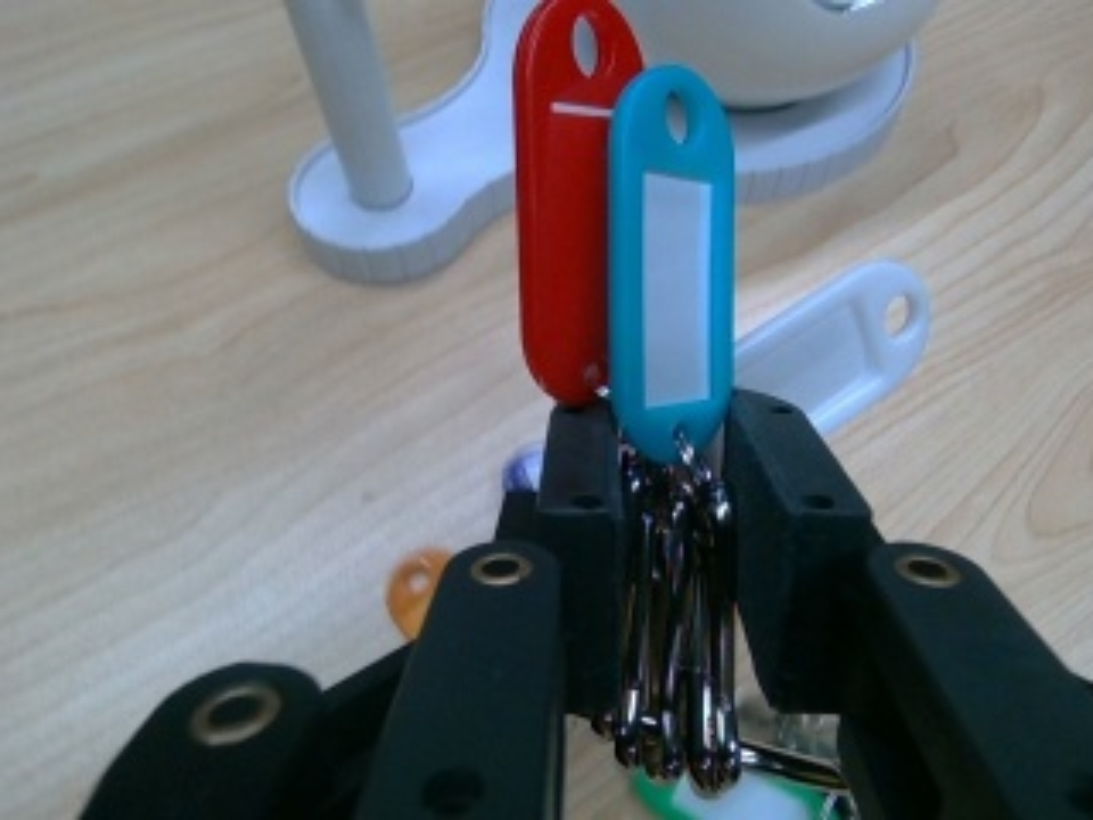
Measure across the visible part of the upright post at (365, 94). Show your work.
Actual size ≈ 1.9 cm
Endpoints: (323, 109), (388, 87)
Size in the image = sqrt((388 - 323)^2 + (109 - 87)^2) = 69 px
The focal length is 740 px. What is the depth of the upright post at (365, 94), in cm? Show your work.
Depth = focal length * actual size / size in the image = 740 * 1.9 / 69 = 20.4 cm
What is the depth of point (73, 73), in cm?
28.2
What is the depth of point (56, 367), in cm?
21.8
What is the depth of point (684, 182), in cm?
9.5
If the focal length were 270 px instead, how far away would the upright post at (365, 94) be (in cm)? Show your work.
Depth = focal length * actual size / size in the image = 270 * 1.9 / 69 = 7.4 cm
